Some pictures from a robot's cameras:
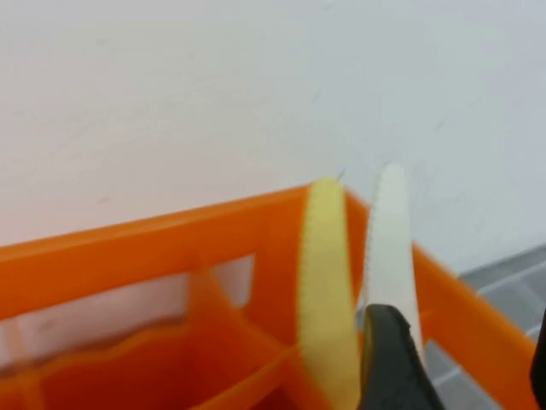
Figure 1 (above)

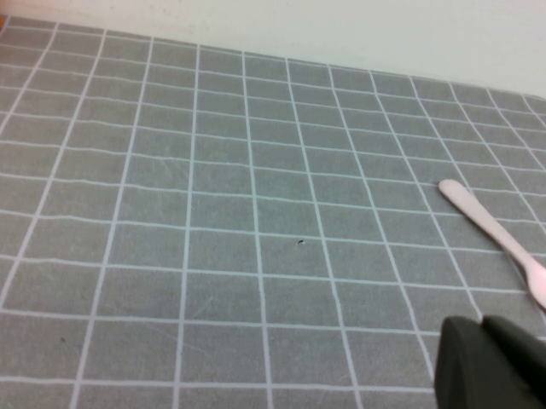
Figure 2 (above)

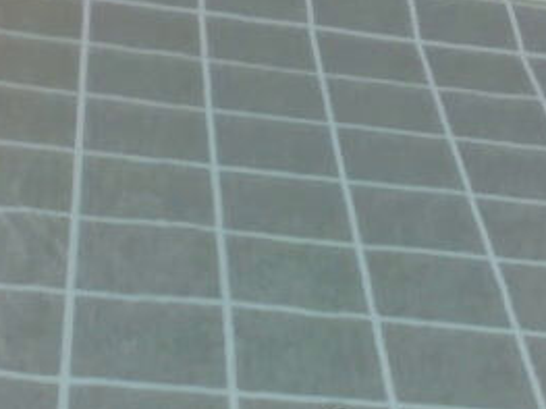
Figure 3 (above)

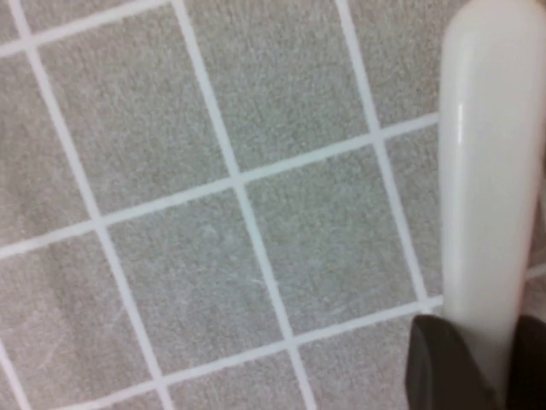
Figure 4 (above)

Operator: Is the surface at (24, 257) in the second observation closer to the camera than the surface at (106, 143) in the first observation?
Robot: Nope
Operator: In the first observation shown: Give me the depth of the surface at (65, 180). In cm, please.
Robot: 20.2 cm
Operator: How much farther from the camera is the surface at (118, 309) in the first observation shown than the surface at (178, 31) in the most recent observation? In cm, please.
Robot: 11.5 cm
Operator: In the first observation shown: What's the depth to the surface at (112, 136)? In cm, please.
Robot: 20.3 cm
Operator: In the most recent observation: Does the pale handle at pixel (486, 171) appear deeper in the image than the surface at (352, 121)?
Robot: Nope
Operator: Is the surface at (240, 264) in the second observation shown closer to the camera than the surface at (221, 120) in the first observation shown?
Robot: Nope
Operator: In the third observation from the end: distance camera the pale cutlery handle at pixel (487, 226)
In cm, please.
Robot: 41.2 cm
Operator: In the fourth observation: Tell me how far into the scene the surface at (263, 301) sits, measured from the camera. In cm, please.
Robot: 14.7 cm
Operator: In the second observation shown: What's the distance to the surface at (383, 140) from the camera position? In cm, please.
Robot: 48.3 cm
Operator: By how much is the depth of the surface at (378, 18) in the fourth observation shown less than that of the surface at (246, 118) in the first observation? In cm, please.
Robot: 9.5 cm
